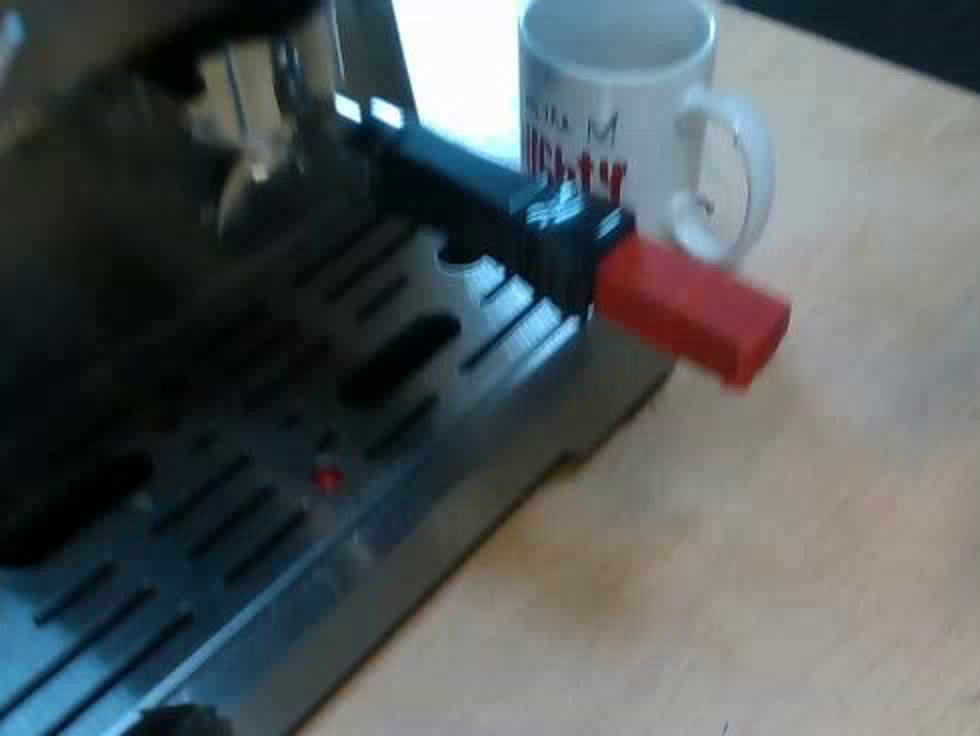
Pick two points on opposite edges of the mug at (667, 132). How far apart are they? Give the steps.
True span: about 10.4 cm
Edge pixels: (521, 132), (767, 132)
Span in pixels = 767 - 521 = 246 px
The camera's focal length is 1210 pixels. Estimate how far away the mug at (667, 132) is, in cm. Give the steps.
Distance from the camera = focal length * true span / span in pixels = 1210 * 10.4 / 246 = 51.2 cm
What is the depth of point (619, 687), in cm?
40.3
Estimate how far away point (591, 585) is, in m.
0.429
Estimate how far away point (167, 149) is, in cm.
39.2
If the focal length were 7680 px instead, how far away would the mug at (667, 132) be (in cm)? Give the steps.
Distance from the camera = focal length * true span / span in pixels = 7680 * 10.4 / 246 = 324.7 cm
